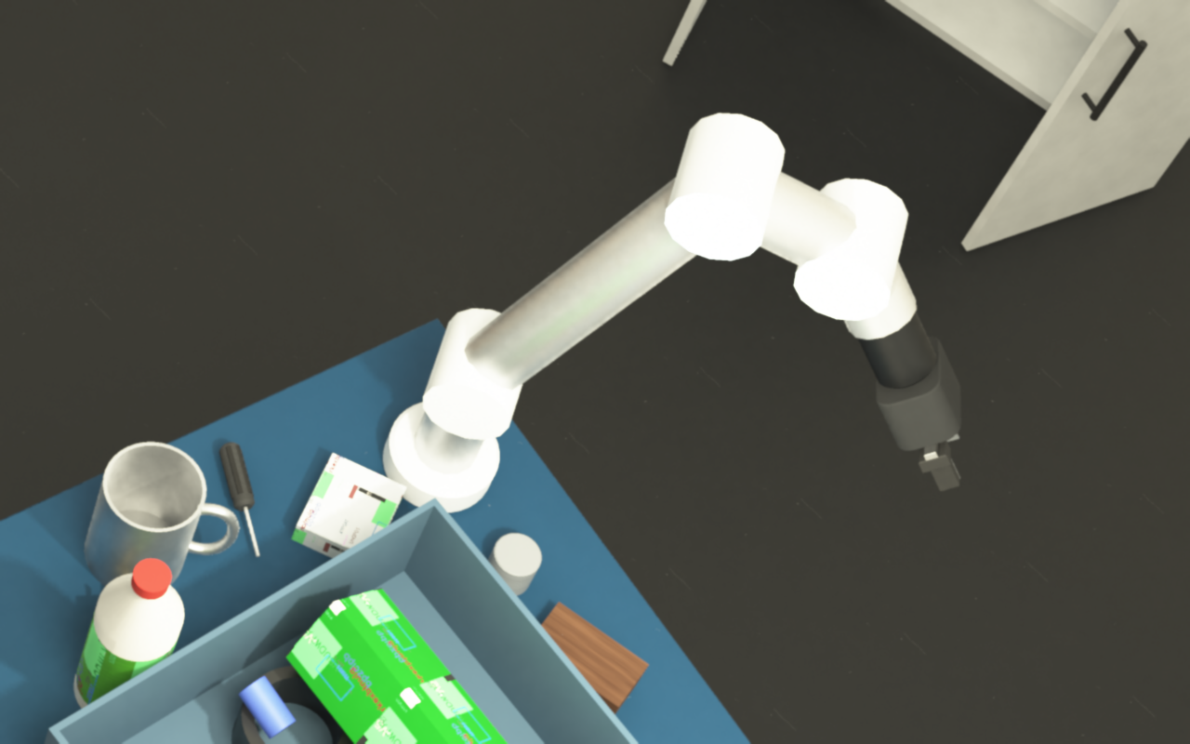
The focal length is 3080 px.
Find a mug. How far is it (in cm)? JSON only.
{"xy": [151, 502], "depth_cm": 266.2}
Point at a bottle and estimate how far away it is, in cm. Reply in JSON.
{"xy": [129, 631], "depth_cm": 244.4}
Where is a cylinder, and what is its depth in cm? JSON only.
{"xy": [267, 707], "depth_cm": 252.9}
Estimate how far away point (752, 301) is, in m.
3.97
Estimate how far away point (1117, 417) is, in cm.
403.8
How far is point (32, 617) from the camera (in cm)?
259.6
